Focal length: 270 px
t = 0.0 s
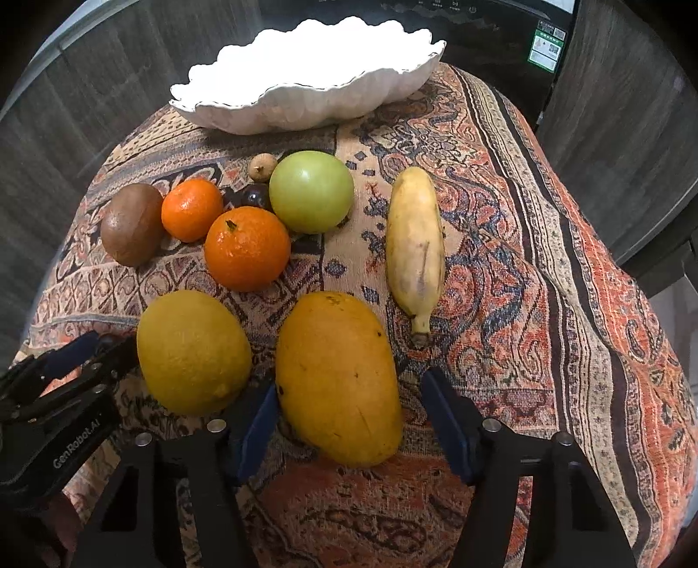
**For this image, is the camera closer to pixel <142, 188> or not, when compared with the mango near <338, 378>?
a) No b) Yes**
a) No

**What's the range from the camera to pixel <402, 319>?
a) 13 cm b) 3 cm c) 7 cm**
a) 13 cm

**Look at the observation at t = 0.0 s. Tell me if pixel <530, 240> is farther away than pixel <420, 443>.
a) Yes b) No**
a) Yes

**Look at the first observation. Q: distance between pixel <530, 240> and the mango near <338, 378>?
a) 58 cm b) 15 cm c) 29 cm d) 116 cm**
b) 15 cm

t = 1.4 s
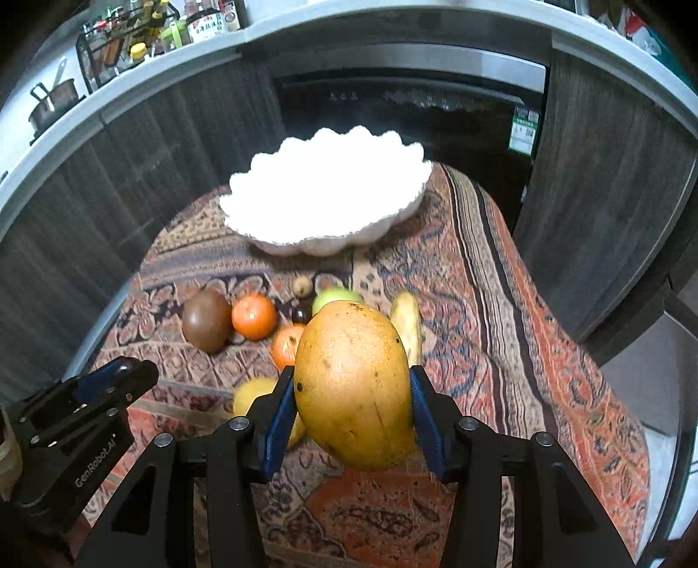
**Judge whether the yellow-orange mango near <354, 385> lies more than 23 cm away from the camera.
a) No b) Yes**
a) No

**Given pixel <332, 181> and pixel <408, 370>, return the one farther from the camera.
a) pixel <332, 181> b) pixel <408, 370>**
a) pixel <332, 181>

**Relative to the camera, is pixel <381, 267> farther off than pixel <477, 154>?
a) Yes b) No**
b) No

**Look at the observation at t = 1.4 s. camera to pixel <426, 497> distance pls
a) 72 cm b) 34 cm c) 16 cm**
c) 16 cm

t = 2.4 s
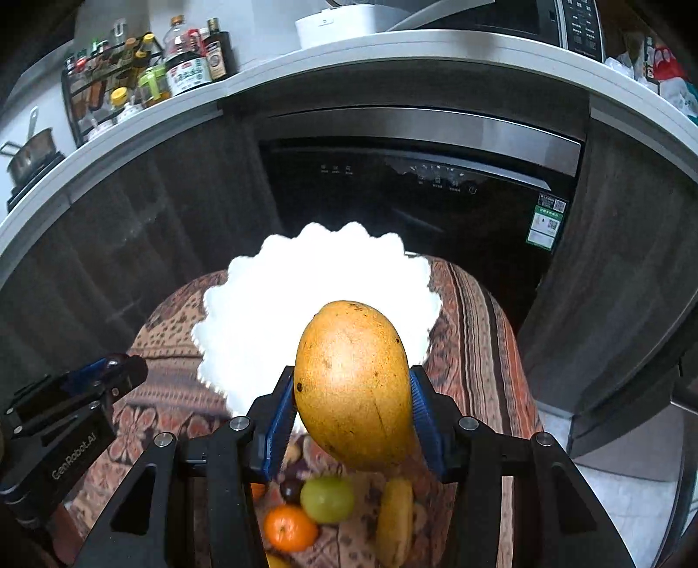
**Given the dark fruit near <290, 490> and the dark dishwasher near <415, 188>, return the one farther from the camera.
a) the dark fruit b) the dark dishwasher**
b) the dark dishwasher

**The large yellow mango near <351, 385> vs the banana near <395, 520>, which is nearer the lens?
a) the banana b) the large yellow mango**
b) the large yellow mango

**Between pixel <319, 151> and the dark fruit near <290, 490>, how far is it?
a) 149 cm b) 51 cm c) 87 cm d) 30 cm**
b) 51 cm

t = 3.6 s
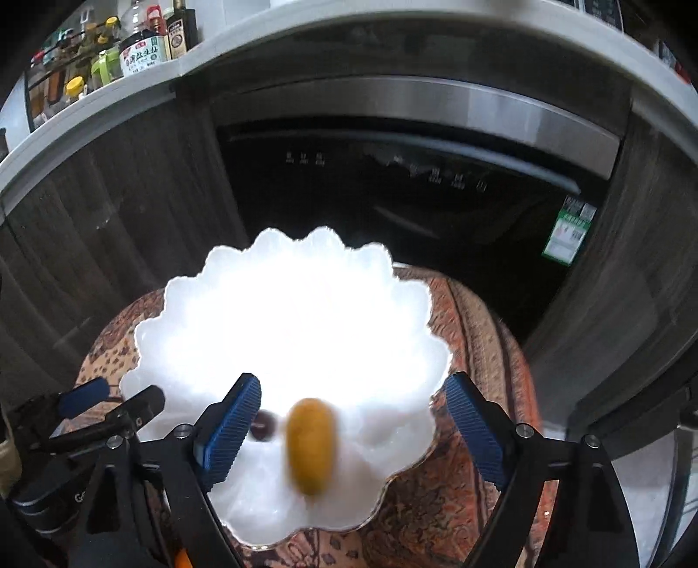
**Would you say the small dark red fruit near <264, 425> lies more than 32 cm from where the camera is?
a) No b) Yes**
a) No

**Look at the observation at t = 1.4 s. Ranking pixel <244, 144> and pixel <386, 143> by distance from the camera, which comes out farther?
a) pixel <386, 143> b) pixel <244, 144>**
b) pixel <244, 144>

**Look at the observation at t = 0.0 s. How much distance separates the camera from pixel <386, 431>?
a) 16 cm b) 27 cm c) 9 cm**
c) 9 cm

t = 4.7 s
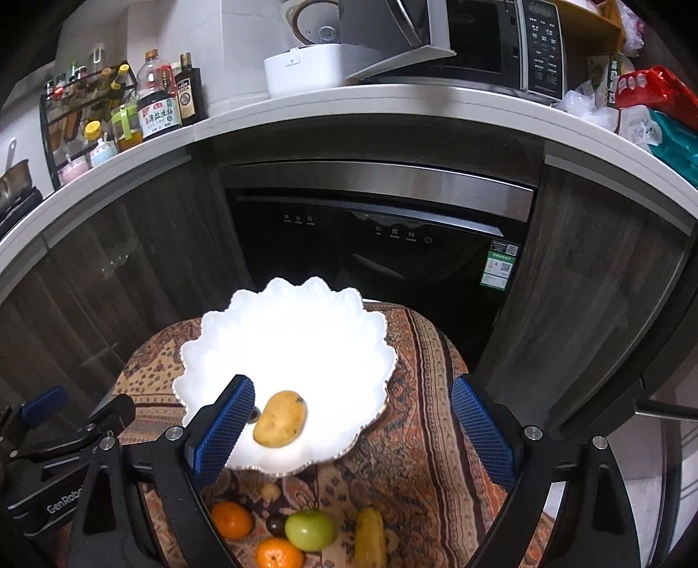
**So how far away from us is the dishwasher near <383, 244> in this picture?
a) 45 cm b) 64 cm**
a) 45 cm

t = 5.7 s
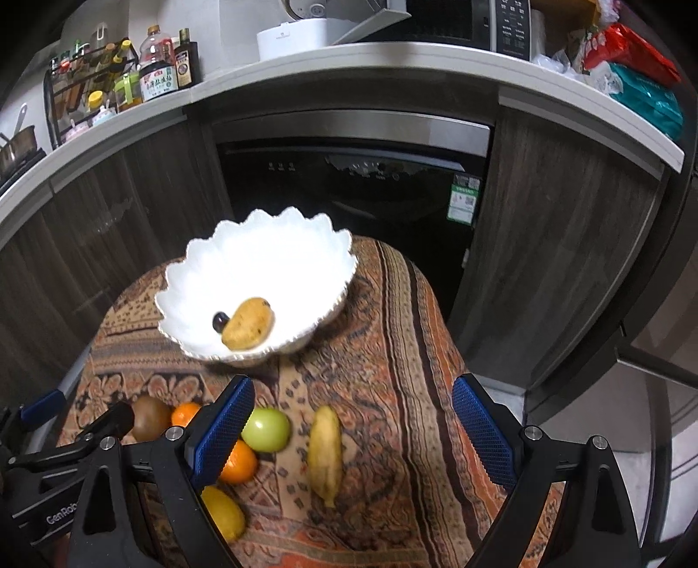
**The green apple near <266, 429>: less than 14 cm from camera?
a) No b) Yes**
a) No

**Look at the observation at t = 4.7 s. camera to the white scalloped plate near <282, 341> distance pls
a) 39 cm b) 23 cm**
a) 39 cm

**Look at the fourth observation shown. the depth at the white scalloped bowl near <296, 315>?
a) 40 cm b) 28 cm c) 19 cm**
b) 28 cm

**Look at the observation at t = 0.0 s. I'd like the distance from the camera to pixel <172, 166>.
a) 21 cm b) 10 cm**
a) 21 cm

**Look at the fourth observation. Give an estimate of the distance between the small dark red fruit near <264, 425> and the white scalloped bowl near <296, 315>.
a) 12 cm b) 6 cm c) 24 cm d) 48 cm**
a) 12 cm

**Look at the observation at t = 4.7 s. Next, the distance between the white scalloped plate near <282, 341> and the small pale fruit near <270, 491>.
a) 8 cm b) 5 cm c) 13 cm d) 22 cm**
d) 22 cm

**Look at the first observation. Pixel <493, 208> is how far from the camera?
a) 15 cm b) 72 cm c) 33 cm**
a) 15 cm

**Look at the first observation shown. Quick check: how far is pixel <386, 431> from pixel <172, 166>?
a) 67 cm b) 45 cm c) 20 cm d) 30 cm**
d) 30 cm

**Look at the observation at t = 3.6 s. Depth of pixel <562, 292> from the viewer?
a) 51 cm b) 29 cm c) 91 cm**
b) 29 cm

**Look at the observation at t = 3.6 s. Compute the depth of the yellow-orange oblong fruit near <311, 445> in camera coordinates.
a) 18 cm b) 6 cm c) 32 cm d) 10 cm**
a) 18 cm

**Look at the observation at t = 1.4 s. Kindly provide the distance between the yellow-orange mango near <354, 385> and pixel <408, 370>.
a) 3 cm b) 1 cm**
a) 3 cm

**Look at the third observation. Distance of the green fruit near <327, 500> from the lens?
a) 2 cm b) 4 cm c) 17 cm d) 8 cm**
c) 17 cm

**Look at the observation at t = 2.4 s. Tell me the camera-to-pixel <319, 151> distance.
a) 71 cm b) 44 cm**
b) 44 cm

